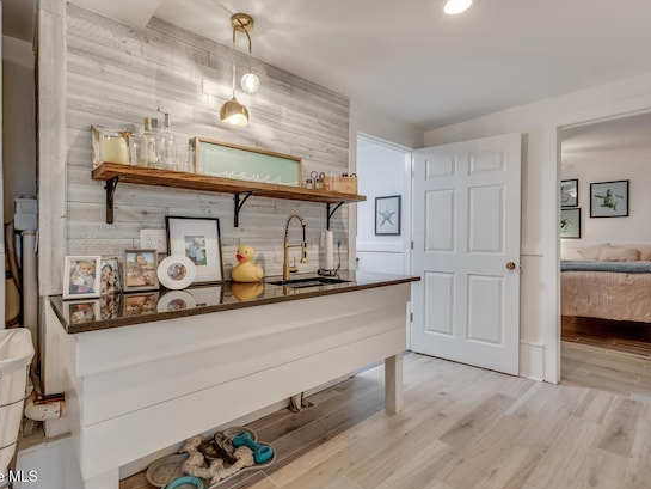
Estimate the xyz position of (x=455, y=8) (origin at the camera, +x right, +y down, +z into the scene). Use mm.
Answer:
(615, -1117, 1765)

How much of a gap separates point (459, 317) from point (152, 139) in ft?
9.33

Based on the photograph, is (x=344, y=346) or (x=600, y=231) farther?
(x=600, y=231)

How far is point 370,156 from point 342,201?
6.54 feet

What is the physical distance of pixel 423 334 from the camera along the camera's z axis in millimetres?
3564

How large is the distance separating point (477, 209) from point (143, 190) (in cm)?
265

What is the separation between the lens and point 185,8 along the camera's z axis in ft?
5.70

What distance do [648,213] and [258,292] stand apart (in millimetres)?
6335

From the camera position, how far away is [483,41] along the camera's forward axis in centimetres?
209

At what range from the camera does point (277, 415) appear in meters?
2.29

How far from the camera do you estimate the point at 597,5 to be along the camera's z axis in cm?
179

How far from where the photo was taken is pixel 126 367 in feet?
3.79

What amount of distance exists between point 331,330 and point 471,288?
1899 mm

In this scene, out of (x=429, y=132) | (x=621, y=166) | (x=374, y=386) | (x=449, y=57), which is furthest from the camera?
(x=621, y=166)

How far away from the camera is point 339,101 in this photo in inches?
110

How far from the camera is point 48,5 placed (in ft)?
4.89

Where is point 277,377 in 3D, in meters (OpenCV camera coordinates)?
(-0.21, 0.59, 1.61)

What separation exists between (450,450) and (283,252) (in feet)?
4.76

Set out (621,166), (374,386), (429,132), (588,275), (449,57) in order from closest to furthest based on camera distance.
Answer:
1. (449,57)
2. (374,386)
3. (429,132)
4. (588,275)
5. (621,166)

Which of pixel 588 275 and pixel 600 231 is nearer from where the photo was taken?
pixel 588 275

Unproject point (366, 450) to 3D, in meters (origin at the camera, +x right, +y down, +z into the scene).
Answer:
(0.21, 1.08, 1.93)

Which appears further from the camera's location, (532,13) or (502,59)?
(502,59)

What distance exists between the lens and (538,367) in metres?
3.00
